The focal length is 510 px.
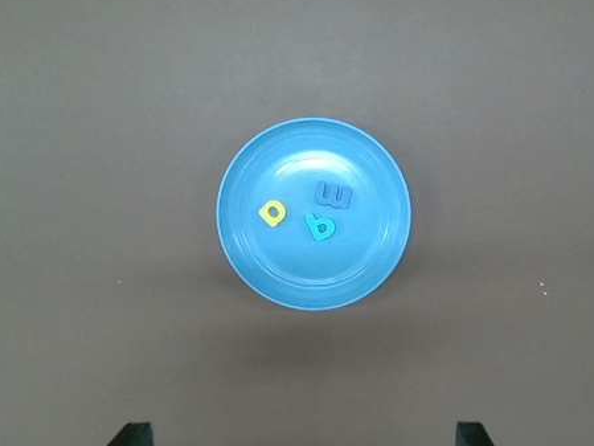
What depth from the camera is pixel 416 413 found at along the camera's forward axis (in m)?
0.572

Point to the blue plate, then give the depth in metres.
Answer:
(308,277), 0.548 metres

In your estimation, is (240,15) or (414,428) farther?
(414,428)

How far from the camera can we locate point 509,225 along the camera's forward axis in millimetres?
540

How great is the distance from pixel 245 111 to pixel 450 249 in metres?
0.262

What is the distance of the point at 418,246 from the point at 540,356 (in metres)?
0.193

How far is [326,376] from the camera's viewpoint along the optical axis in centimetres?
57.1

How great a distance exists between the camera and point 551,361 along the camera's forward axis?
0.557 metres

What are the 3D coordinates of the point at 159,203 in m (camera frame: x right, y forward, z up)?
(-0.144, 0.554, 0.020)

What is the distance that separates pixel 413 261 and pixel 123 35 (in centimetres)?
37.8

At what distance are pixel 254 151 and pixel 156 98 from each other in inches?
4.52

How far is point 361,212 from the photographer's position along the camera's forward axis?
539 mm

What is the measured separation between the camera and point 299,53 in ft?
1.731

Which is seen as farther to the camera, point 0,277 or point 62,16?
point 0,277

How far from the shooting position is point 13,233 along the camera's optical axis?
566 millimetres

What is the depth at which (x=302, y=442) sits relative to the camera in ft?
1.912

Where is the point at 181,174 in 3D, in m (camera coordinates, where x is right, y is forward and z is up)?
(-0.119, 0.549, 0.051)

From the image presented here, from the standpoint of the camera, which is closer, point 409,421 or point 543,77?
point 543,77
